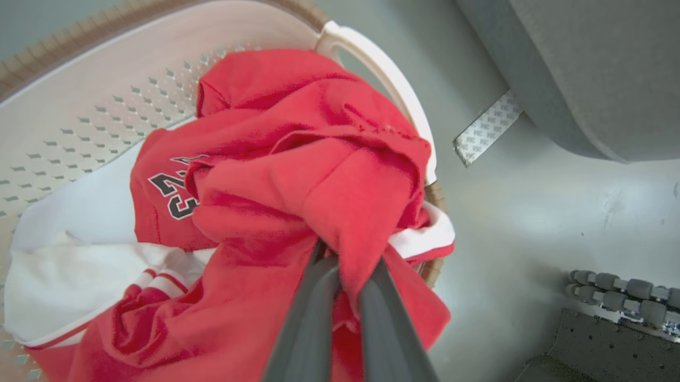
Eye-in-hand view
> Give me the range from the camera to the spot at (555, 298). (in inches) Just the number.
15.1
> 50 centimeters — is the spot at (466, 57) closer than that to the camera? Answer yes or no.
Yes
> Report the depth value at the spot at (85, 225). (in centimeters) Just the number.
20.2
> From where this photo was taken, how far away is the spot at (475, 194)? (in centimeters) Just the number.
35.5
